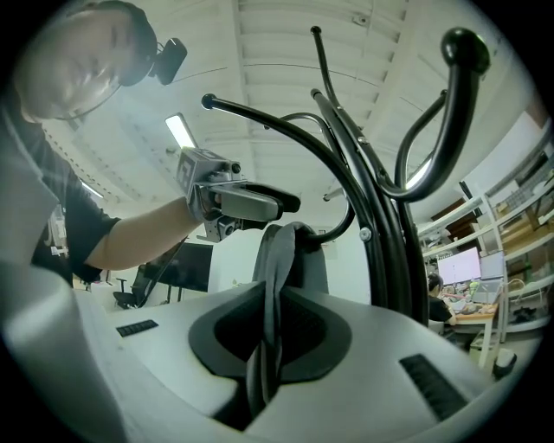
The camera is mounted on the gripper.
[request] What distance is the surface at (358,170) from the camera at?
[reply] 4.7 in
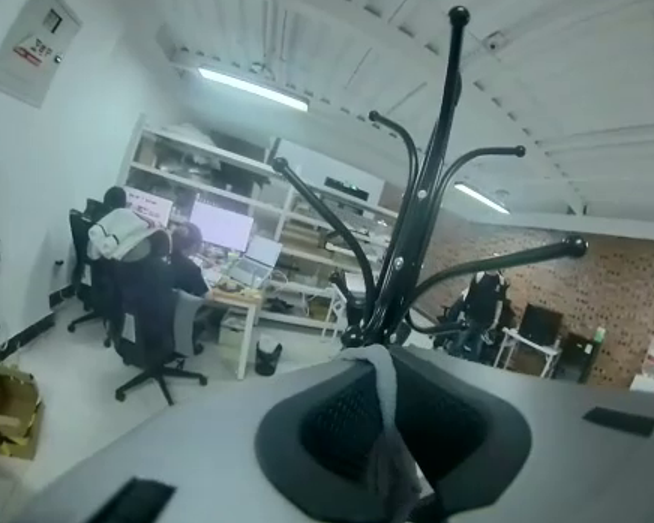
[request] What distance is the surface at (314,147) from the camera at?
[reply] 123.5 in
